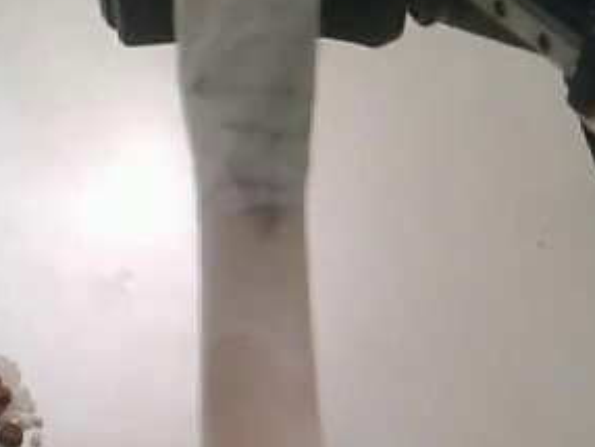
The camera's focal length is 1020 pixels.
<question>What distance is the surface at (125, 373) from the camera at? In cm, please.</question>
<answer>I'd say 33.0 cm.</answer>
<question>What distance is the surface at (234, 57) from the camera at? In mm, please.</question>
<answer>The camera is 115 mm from the surface at (234, 57).</answer>
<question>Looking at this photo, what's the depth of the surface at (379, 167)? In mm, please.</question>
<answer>I'd say 480 mm.</answer>
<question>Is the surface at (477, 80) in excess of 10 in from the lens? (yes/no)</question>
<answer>yes</answer>
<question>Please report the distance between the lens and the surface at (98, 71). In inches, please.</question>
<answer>Looks like 18.4 in.</answer>
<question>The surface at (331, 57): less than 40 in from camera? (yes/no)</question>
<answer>yes</answer>
